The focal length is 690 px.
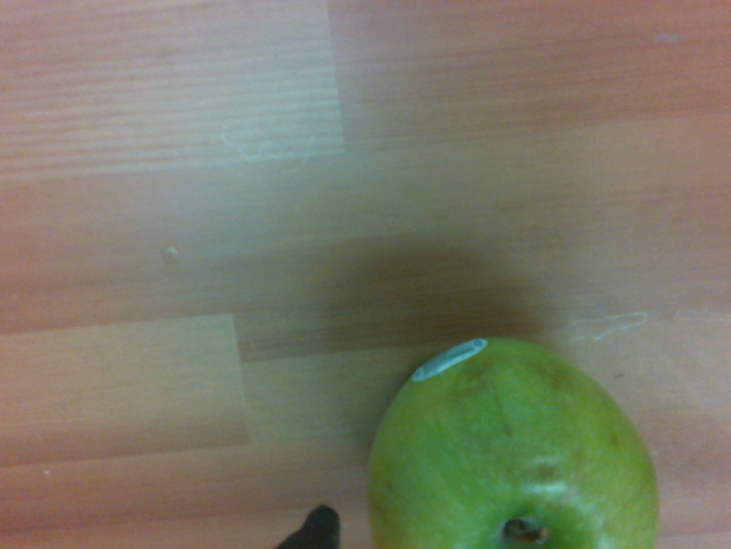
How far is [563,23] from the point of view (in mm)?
171

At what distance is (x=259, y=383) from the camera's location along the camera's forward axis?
7.52 inches

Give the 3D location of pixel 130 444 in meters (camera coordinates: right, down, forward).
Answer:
(-0.066, 0.049, 0.195)

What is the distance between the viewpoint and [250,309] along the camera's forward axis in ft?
0.61

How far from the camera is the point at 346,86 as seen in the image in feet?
0.57

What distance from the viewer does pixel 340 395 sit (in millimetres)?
192

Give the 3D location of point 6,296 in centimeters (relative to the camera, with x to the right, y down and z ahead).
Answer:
(-9.6, 0.8, 18.5)

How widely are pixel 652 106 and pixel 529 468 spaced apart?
0.316 feet

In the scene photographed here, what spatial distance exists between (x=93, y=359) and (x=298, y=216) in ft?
0.23

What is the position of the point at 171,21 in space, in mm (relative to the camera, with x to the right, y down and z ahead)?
(-48, -60, 171)

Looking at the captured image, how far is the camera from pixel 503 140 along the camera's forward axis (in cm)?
17.7

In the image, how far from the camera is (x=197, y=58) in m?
0.17

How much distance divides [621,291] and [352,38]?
0.10 meters

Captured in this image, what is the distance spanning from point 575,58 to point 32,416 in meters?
0.17

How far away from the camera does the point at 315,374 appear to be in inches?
7.50

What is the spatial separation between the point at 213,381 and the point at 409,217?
0.07m

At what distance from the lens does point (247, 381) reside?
191mm
